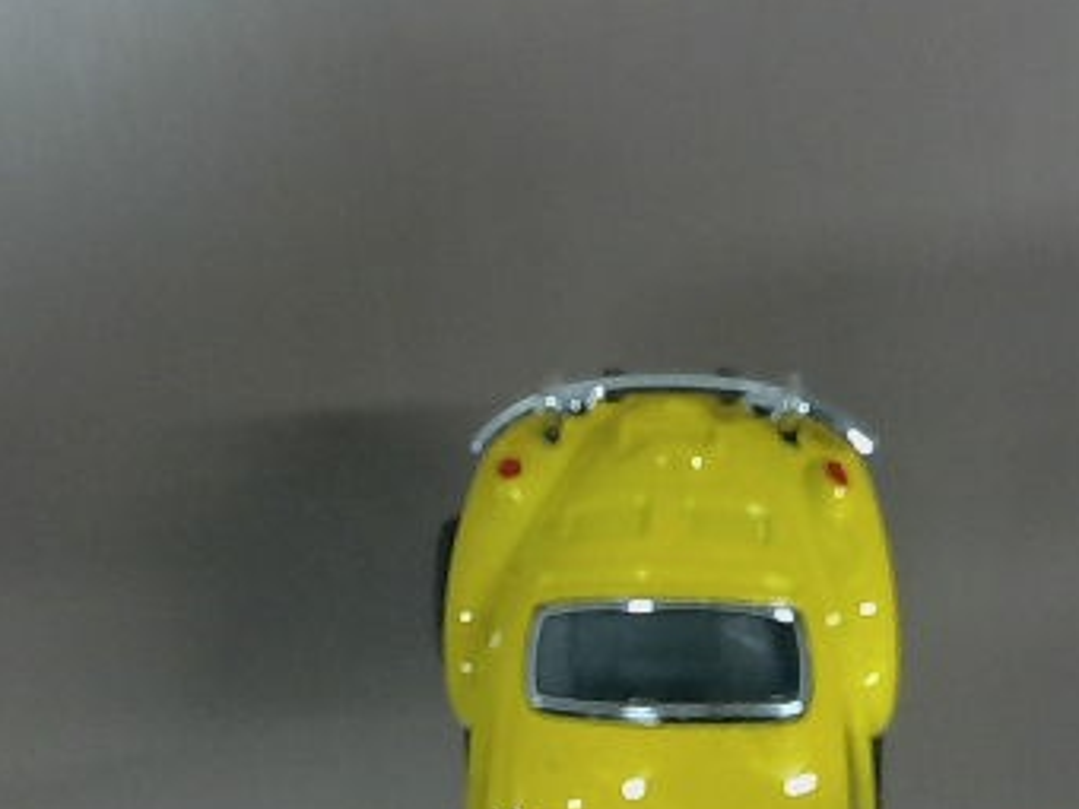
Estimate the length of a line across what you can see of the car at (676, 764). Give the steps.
True size: about 3.8 cm
Edges: (468, 764), (877, 764)
Apparent size = 877 - 468 = 409 px
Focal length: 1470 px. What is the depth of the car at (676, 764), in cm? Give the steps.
Depth = focal length * true size / apparent size = 1470 * 3.8 / 409 = 13.7 cm
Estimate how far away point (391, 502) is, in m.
0.204
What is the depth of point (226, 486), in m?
0.204
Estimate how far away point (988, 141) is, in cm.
19.0
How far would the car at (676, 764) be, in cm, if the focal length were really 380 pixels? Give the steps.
Depth = focal length * true size / apparent size = 380 * 3.8 / 409 = 3.5 cm
